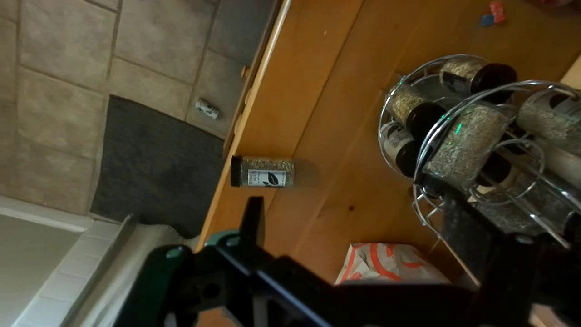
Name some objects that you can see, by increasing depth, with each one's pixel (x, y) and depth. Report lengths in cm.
- glass spice jar: [553, 116], 28.3 cm
- glass spice jar: [467, 146], 28.5 cm
- chrome wire spice rack: [516, 195], 34.1 cm
- glass spice jar: [414, 111], 37.4 cm
- glass spice jar: [465, 76], 38.0 cm
- glass spice jar: [399, 146], 39.5 cm
- glass spice jar: [245, 171], 45.6 cm
- white orange plastic bag: [392, 262], 52.4 cm
- small white can: [209, 110], 135.7 cm
- dark gray floor mat: [159, 167], 149.6 cm

